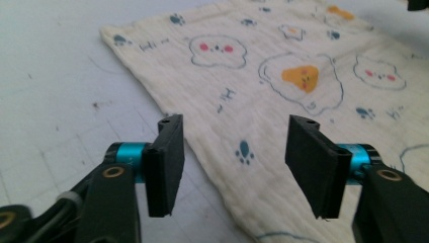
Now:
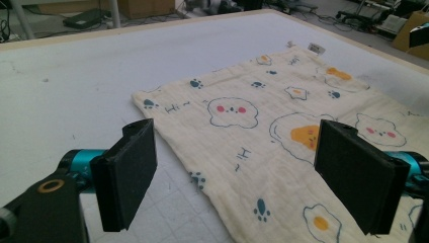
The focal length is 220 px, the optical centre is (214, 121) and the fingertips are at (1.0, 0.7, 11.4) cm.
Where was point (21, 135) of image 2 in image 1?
out of view
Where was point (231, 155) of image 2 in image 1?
[213, 96]
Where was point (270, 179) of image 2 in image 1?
[256, 121]
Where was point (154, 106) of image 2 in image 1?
[126, 43]
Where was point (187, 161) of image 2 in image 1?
[163, 102]
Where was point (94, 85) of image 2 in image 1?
[55, 18]
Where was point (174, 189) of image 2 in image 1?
[148, 132]
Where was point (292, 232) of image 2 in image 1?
[277, 174]
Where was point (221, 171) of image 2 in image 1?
[201, 113]
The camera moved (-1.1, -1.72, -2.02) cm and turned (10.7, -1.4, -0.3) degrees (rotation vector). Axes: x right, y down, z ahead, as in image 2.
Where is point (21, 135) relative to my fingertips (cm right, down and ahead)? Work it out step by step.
In image 1: out of view, so can't triangulate
Estimated depth: about 18.2 cm
Right of the camera = (x - centre x) * depth / focal length = (21 - 214) * 18.2 / 220 = -16.0 cm
Down from the camera = (y - centre y) * depth / focal length = (135 - 121) * 18.2 / 220 = 1.2 cm
From the fingertips = (right, down, depth) - fingertips = (-16.0, 1.2, 18.2) - (1.0, 0.7, 11.4) = (-17.0, 0.5, 6.8) cm
Between the fingers? no
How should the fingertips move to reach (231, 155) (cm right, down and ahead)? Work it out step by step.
In image 1: (213, 96)
Lens distortion: small
Without the rotation = (213, 96) rotated by (-10.7, 1.4, 0.3) degrees = (218, 137)
Disparity in y = 137 - 155 = -18 px
Pixels from centre = 137 - 121 = 16 px
Depth = (focal length * move down - pixels from centre * move ahead) / disparity = (220 * (-1.72) - 16 * (-2.02)) / (-18) = (-378.4 - (-32.32)) / (-18) = -346.08 / (-18) = 19.2 cm
Right of the camera = (x - centre x) * depth / focal length = (231 - 214) * 19.2 / 220 = 1.5 cm
Down from the camera = (y - centre y) * depth / focal length = (155 - 121) * 19.2 / 220 = 3.0 cm
From the fingertips = (right, down, depth) - fingertips = (1.5, 3.0, 19.2) - (1.0, 0.7, 11.4) = (0.5, 2.3, 7.8) cm
Between the fingers? no
